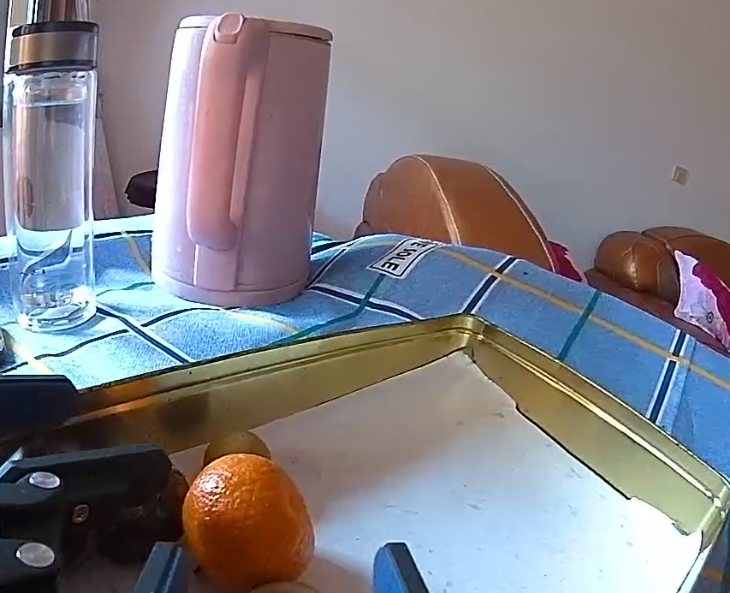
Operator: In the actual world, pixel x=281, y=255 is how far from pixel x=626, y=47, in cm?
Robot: It's about 261.4 cm.
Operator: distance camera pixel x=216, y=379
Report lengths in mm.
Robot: Looks like 213 mm.
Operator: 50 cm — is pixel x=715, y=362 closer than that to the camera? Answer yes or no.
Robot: yes
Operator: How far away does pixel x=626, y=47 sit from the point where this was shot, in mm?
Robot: The depth is 2205 mm.
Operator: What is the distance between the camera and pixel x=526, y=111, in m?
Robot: Its depth is about 2.325 m.
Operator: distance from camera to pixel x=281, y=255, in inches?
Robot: About 16.1 in.
